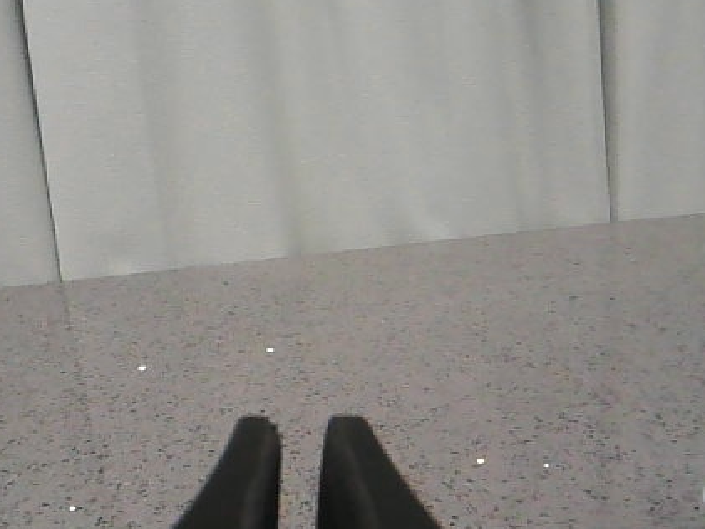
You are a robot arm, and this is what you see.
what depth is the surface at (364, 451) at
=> Approx. 10.1 centimeters.
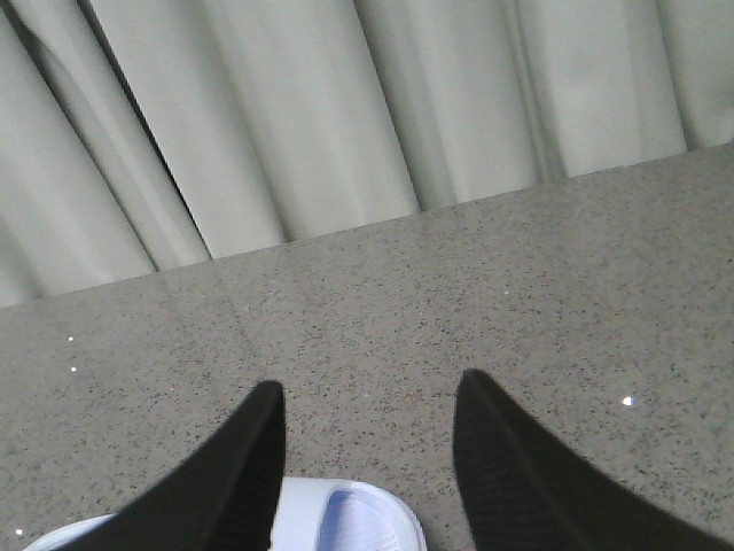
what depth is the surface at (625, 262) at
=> Approx. 45.9 centimeters.
